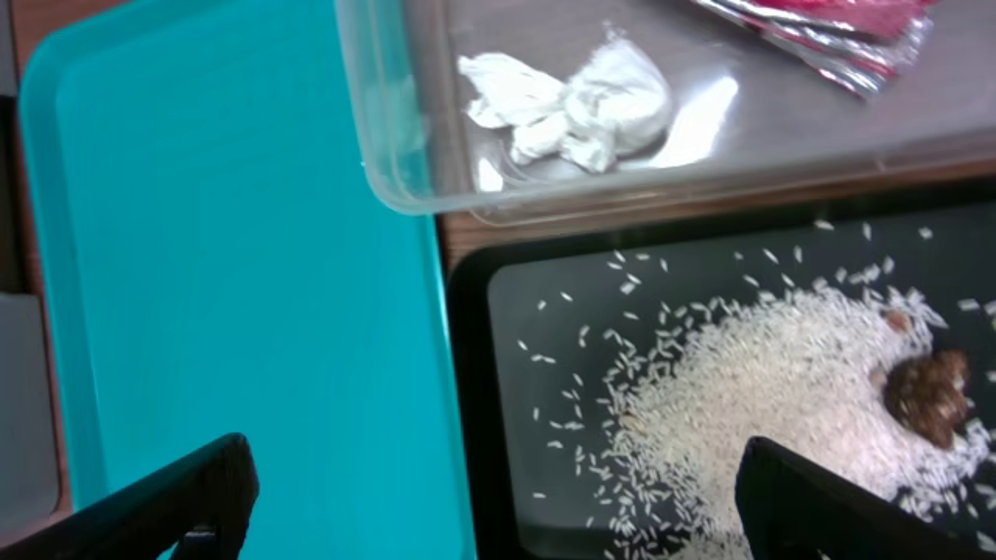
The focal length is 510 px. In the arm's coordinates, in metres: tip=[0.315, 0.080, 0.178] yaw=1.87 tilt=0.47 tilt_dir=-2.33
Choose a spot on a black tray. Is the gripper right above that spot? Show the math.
Black tray: pixel (509, 277)
Spot straight below the gripper: (578, 336)
Gap right in the picture ~ -0.038 m
Gap up in the picture ~ 0.032 m
Picture right, in the arm's axes = (cos(yaw), sin(yaw)) = (cos(1.87), sin(1.87)) = (-0.295, 0.956)
Picture up, in the arm's axes = (-sin(yaw), cos(yaw)) = (-0.956, -0.295)
Move = gap right * picture right + gap up * picture up = -0.038 * (-0.295, 0.956) + 0.032 * (-0.956, -0.295) = (-0.019, -0.046) m
New position = tip + move = (0.315, 0.080) + (-0.019, -0.046) = (0.296, 0.034) m
Distance to move = sqrt((-0.019)**2 + (-0.046)**2) = 0.050 m
Lined up (within 0.02 m)? 0.050 >= 0.02, so no
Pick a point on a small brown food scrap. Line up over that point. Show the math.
Small brown food scrap: pixel (925, 397)
Spot straight below the gripper: (578, 336)
Gap right in the picture ~ 0.146 m
Gap up in the picture ~ -0.017 m
Picture right, in the arm's axes = (cos(yaw), sin(yaw)) = (cos(1.87), sin(1.87)) = (-0.295, 0.956)
Picture up, in the arm's axes = (-sin(yaw), cos(yaw)) = (-0.956, -0.295)
Move = gap right * picture right + gap up * picture up = 0.146 * (-0.295, 0.956) + (-0.017) * (-0.956, -0.295) = (-0.027, 0.145) m
New position = tip + move = (0.315, 0.080) + (-0.027, 0.145) = (0.288, 0.225) m
Distance to move = sqrt((-0.027)**2 + 0.145**2) = 0.147 m
Lined up before the move (within 0.02 m)? 0.147 >= 0.02, so no
